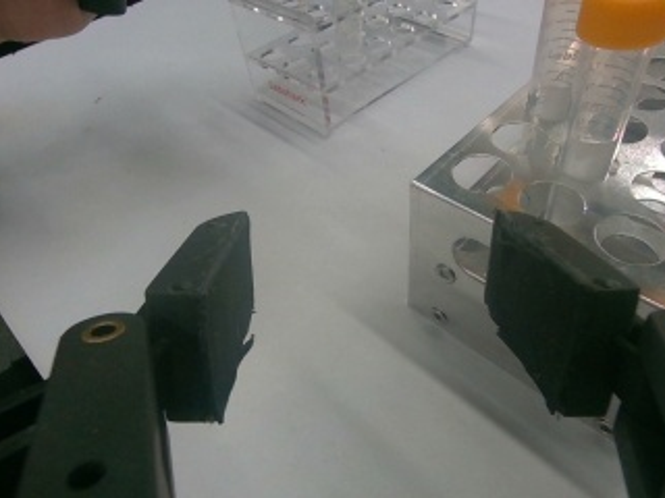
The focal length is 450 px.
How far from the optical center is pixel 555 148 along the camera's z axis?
0.150 meters

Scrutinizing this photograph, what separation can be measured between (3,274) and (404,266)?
21.5 centimetres

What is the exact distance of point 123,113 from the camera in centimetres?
33.8

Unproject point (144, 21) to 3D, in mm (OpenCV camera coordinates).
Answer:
(-185, -224, 444)

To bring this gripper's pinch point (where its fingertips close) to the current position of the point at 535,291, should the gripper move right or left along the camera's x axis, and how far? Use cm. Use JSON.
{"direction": "right", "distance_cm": 2.9}

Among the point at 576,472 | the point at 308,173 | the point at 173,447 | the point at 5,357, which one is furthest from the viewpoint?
the point at 5,357

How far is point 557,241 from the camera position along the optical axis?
0.087m

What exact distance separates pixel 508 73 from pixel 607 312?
11.38 inches

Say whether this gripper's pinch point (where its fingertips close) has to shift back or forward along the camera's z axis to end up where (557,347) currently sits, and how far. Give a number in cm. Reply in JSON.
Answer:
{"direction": "back", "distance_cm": 3.3}

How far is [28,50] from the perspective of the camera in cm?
42.7

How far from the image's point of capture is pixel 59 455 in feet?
0.165

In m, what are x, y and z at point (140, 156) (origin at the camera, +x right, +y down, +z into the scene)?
(-0.127, -0.061, 0.300)

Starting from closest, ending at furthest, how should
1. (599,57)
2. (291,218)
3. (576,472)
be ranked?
1. (599,57)
2. (576,472)
3. (291,218)

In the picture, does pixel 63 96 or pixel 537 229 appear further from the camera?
pixel 63 96

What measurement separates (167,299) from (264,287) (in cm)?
14.6

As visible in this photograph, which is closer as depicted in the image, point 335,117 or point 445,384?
point 445,384

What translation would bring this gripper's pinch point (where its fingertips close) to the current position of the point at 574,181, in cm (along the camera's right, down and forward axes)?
(6.5, -3.0, 2.7)

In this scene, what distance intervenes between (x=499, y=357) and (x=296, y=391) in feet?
0.269

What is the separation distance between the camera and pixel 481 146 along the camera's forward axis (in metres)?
0.156

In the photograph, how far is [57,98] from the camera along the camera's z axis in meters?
0.362

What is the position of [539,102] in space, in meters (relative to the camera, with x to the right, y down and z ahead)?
(0.074, -0.052, 0.160)

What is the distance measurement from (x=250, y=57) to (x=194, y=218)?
0.124 metres

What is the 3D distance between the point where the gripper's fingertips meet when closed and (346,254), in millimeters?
114

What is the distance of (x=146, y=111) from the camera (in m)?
0.336

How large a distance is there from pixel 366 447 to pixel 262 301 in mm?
81

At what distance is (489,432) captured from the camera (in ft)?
0.538

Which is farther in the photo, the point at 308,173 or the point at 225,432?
the point at 308,173
